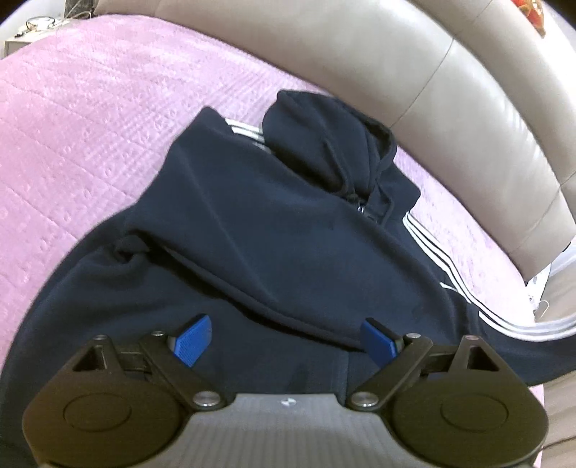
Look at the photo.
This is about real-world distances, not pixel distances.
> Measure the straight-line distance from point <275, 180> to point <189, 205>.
10.7 centimeters.
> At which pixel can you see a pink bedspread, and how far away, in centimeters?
<83, 119>, 22.4 centimeters
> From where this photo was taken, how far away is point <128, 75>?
29.0 centimeters.
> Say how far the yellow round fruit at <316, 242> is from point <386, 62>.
Yellow round fruit not visible.
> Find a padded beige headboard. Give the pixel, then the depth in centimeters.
<413, 72>, 45.5 centimeters
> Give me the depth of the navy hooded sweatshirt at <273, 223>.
25.3 centimeters.
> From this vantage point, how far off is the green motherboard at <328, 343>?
Not found.
